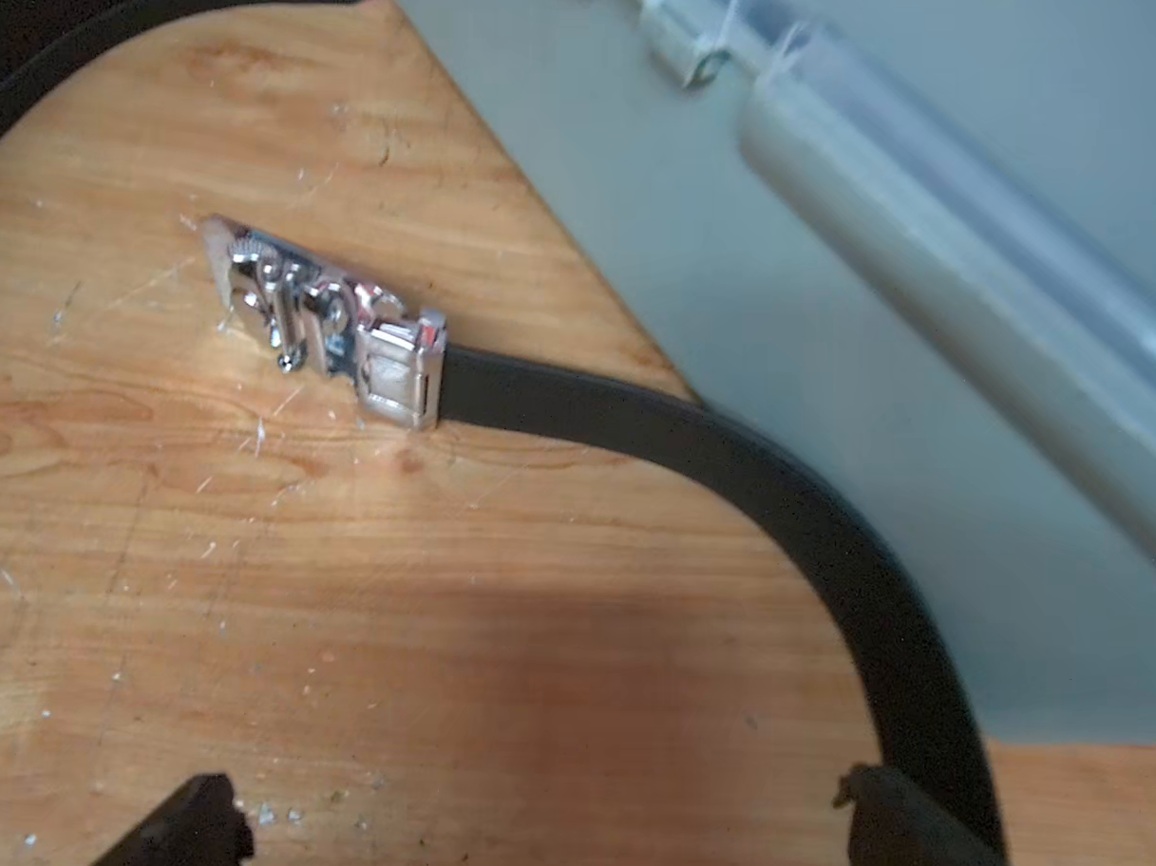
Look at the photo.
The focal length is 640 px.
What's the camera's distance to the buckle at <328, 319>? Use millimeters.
~189 millimeters
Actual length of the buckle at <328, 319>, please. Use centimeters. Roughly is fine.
~8 centimeters
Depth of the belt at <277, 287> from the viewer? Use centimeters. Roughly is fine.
~19 centimeters
